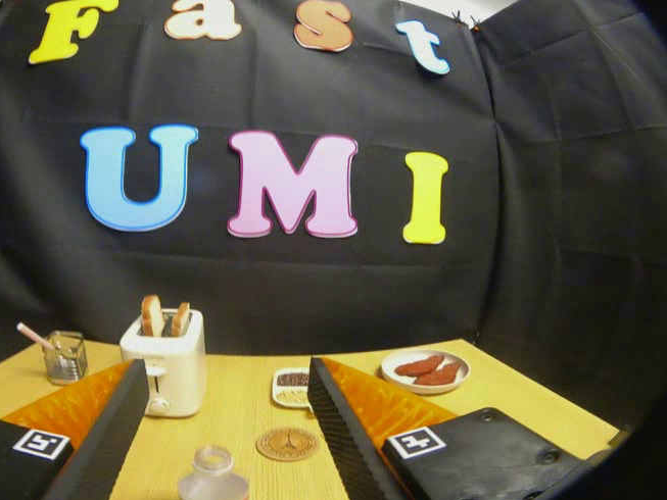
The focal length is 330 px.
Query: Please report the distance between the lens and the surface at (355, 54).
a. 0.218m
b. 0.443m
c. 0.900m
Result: c.
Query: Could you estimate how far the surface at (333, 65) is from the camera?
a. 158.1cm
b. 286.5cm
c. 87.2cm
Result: c.
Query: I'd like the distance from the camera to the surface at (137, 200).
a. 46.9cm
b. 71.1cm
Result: b.
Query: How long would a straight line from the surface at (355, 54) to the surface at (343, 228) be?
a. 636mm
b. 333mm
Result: a.
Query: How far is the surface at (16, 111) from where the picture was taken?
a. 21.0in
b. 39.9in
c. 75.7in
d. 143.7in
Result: a.
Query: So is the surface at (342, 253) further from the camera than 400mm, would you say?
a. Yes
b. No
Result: a.
